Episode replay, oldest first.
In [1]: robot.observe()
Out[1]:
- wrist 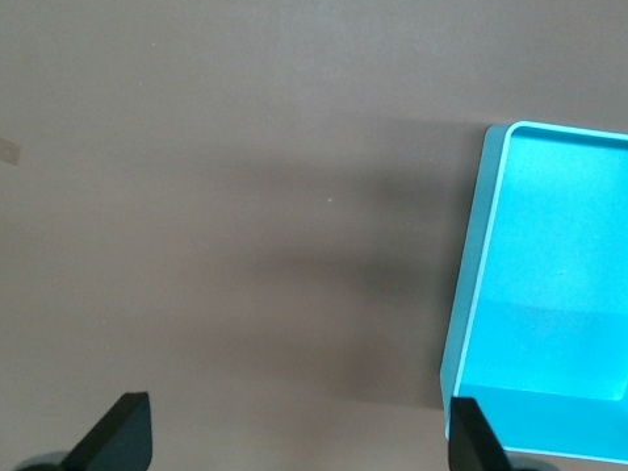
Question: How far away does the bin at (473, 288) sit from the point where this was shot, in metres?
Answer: 0.466 meters.

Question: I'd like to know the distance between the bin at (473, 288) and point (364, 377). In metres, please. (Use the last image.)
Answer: 0.198 meters.

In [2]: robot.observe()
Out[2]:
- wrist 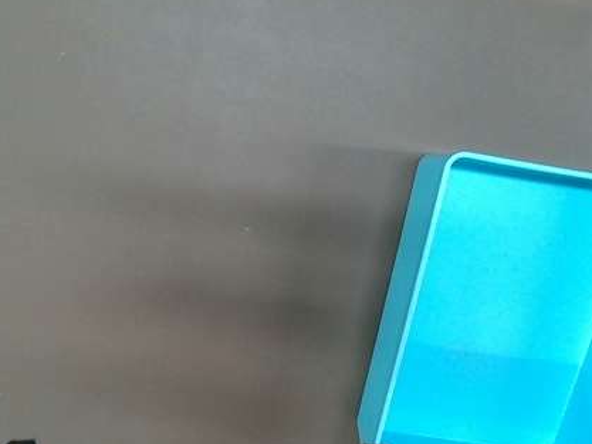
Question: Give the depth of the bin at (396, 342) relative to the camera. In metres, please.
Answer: 0.497 meters.

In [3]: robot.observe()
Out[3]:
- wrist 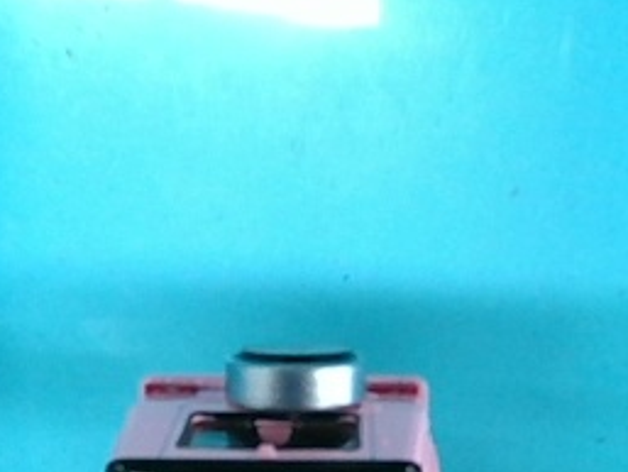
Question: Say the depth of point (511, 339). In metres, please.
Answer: 0.228 meters.

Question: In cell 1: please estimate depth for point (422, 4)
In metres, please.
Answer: 0.483 meters.

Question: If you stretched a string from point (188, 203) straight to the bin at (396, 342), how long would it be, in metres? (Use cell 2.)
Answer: 0.236 meters.

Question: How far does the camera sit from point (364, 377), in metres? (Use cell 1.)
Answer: 0.599 meters.

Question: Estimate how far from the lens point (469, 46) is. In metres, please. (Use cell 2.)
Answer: 0.526 meters.

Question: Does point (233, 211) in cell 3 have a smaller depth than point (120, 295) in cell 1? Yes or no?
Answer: Yes.

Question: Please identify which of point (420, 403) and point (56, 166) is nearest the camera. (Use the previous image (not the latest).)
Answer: Point (56, 166).

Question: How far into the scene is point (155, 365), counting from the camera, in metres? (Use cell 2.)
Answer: 0.565 meters.

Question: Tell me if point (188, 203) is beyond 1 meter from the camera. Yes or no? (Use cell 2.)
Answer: No.

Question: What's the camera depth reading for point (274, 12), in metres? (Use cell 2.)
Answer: 0.506 meters.

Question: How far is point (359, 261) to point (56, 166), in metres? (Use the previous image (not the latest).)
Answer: 0.313 meters.

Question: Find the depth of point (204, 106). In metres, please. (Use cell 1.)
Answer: 0.526 meters.

